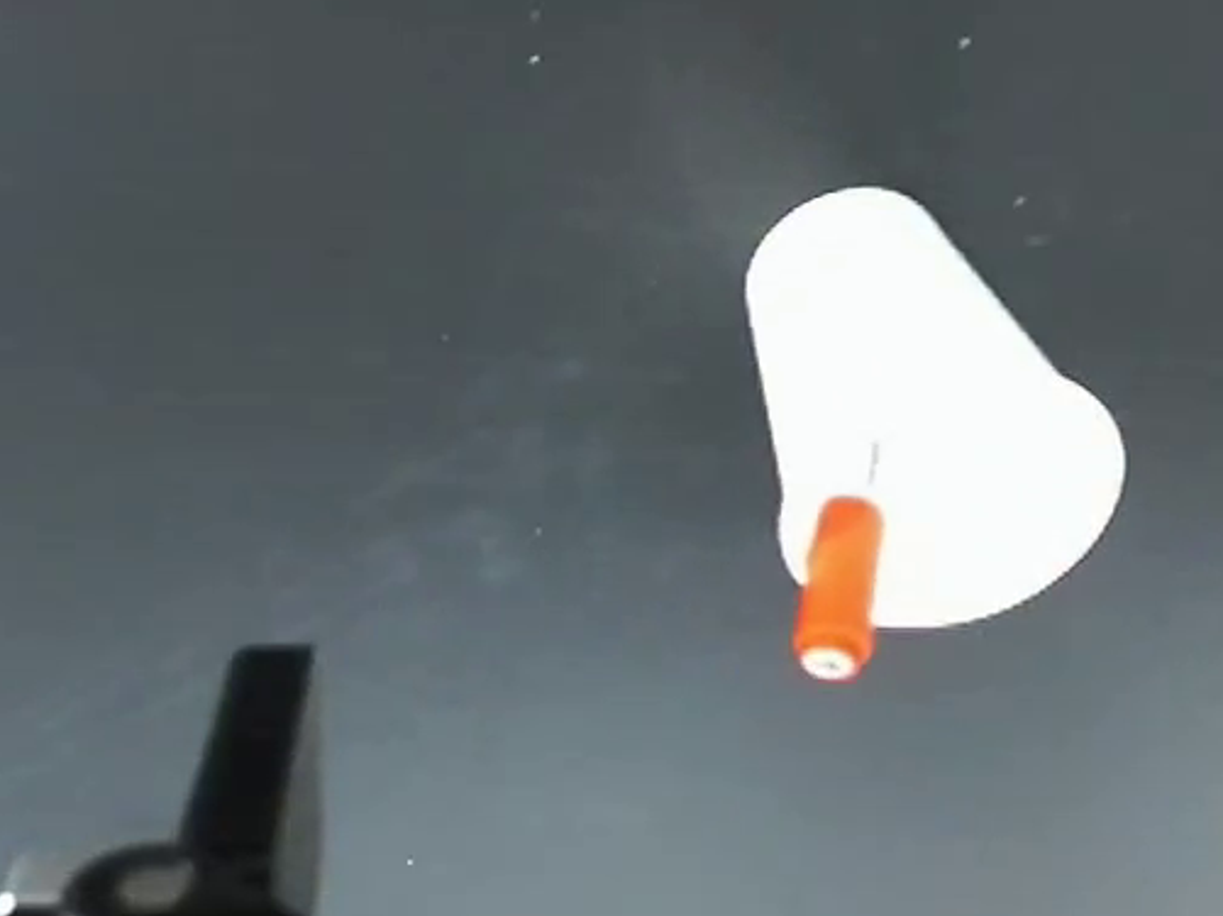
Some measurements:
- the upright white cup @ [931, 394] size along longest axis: 13 centimeters
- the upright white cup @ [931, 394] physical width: 9 centimeters
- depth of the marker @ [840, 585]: 47 centimeters
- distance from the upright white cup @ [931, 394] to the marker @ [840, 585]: 6 centimeters
